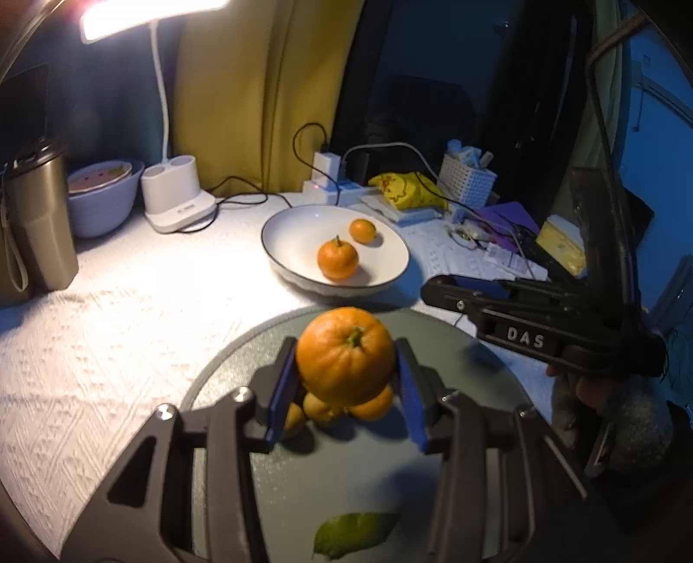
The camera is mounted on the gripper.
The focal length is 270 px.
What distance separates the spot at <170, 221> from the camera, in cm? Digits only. 30
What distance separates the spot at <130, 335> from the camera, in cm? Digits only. 17
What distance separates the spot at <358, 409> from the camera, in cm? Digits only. 16
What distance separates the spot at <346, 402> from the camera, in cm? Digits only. 10
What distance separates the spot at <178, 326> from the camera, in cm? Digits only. 20
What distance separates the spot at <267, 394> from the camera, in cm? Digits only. 8
